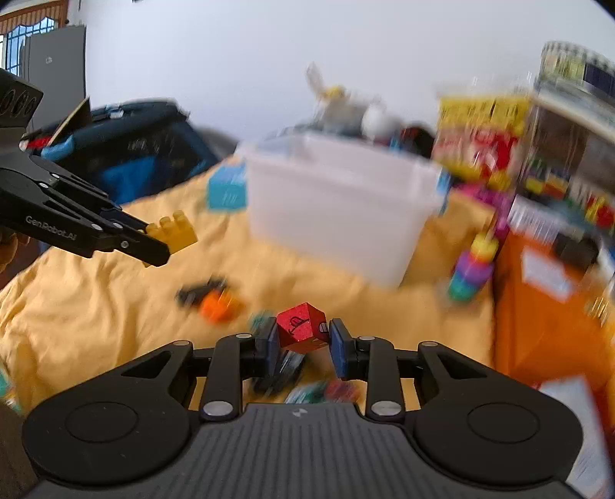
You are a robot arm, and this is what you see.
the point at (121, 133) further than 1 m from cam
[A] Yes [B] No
[B]
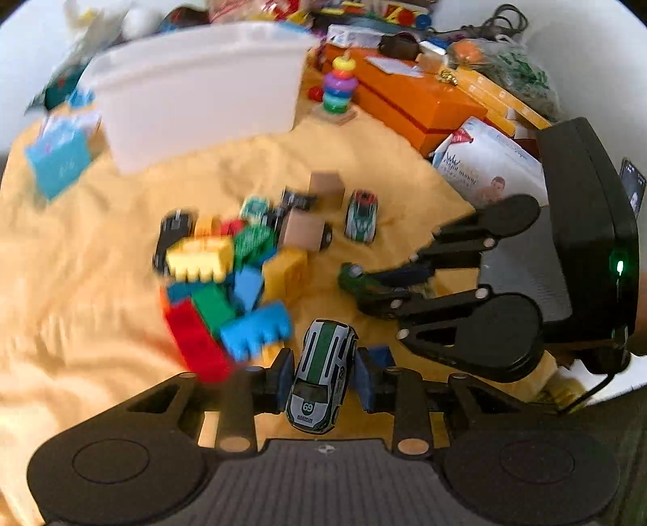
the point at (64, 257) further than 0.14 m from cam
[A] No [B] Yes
[B]
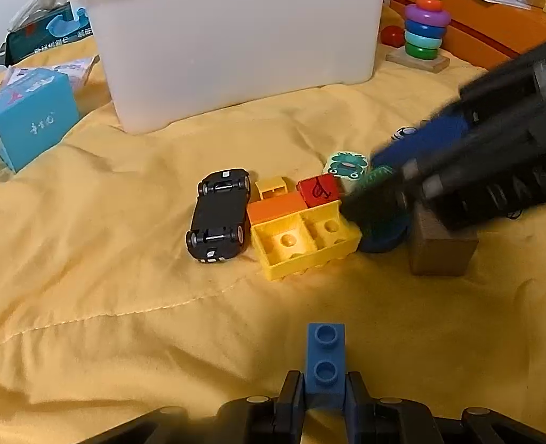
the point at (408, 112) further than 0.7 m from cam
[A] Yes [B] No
[B]
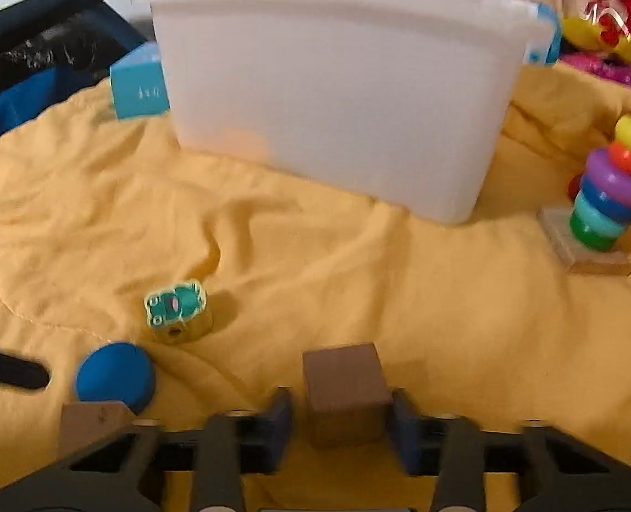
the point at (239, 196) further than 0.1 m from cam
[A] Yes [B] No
[A]
